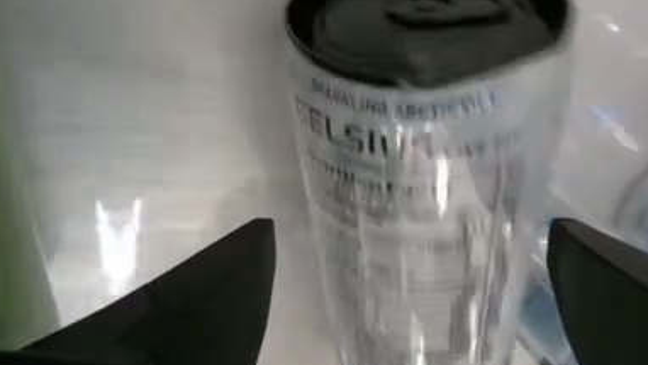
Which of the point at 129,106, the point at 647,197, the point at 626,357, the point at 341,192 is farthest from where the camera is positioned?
the point at 647,197

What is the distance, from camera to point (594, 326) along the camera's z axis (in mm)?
88

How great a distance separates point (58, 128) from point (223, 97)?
36 mm

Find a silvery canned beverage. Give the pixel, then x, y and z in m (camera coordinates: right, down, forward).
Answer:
[419, 140], at (0.016, -0.007, 0.089)

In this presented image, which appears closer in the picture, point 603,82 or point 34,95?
point 34,95

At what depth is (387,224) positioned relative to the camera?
0.102 m

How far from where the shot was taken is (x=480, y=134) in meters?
0.089

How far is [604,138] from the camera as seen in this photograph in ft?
0.709

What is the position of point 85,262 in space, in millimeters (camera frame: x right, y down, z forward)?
(-61, 20, 146)

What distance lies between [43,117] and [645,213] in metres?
0.245

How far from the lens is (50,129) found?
120 millimetres

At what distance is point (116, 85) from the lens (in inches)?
4.68

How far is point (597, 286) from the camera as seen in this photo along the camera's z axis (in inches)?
3.37

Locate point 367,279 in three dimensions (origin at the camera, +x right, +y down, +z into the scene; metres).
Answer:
(0.009, 0.019, 0.112)

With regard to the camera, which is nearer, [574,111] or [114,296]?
[114,296]

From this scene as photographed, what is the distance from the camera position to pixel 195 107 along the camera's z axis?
5.14 inches
